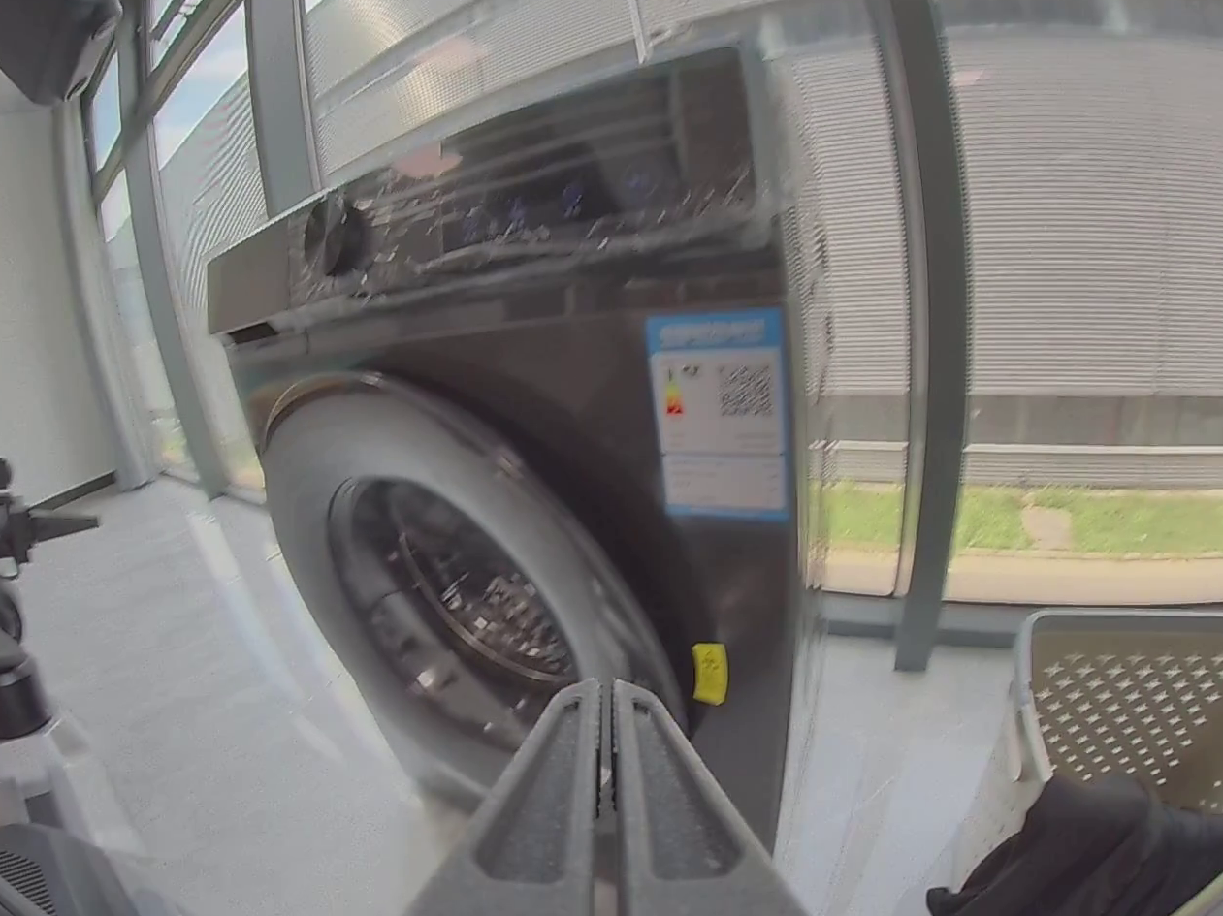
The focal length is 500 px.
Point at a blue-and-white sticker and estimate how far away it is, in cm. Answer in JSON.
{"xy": [718, 365], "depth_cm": 23.4}
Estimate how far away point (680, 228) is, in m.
0.212
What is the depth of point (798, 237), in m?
0.219
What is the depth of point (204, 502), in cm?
218.1
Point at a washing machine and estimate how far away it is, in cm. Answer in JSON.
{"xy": [510, 355], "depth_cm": 28.9}
